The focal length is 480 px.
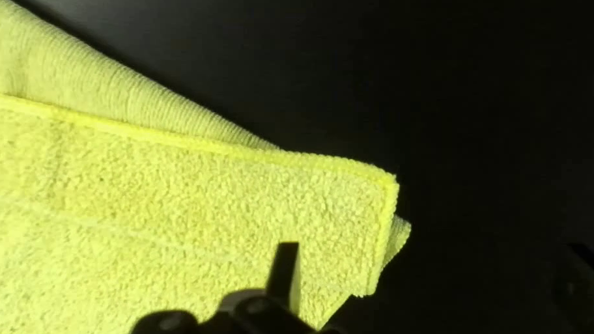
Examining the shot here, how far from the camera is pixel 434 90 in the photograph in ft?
0.667

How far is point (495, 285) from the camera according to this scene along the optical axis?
0.226m

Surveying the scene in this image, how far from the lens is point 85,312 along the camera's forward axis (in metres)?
0.269

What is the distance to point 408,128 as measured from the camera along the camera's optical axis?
21.1 cm

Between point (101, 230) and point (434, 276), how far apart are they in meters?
0.169

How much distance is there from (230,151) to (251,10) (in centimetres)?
6.1

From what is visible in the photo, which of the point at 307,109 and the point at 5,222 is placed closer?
the point at 307,109

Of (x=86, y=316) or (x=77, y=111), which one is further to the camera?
(x=86, y=316)

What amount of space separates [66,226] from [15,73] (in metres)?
0.076

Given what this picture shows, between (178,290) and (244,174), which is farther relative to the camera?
(178,290)

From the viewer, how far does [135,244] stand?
0.817 ft

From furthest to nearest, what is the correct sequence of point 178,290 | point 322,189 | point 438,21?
point 178,290
point 322,189
point 438,21

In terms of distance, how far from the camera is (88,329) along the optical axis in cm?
27.2

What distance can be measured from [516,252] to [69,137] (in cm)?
22.0

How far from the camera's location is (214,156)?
22.4 centimetres

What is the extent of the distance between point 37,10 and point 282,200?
0.439 ft

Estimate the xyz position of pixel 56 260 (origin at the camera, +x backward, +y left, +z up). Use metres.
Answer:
(-0.261, 0.125, -0.049)

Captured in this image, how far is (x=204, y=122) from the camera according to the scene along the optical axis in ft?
0.734

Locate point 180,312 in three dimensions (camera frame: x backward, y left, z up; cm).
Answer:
(-11.3, 2.7, -3.4)

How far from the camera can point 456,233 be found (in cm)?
22.1

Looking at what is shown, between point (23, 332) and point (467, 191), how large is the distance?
256 mm

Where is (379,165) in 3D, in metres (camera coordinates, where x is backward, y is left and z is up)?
(-0.218, -0.038, 0.001)

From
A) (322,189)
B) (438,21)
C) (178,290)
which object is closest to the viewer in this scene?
(438,21)
